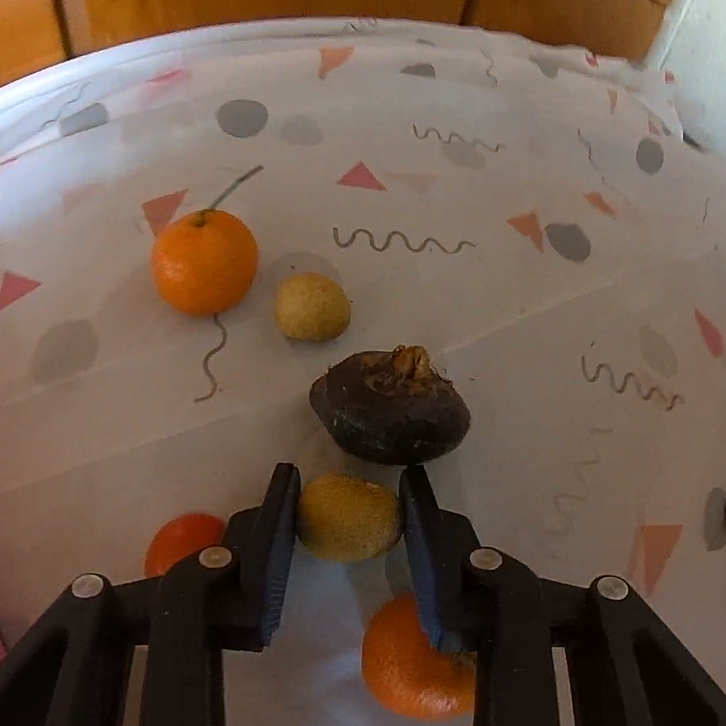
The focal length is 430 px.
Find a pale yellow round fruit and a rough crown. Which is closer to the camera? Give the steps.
Pale yellow round fruit: pixel (313, 306), depth: about 14.8 cm
Rough crown: pixel (413, 365), depth: about 12.4 cm
Depths: 12.4 < 14.8
Answer: rough crown
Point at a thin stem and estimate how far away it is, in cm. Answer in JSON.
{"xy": [235, 185], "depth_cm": 20.2}
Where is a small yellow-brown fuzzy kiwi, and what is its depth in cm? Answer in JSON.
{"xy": [349, 516], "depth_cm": 10.4}
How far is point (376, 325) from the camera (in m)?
0.169
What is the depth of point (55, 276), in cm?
16.1
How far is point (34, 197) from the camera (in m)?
0.176
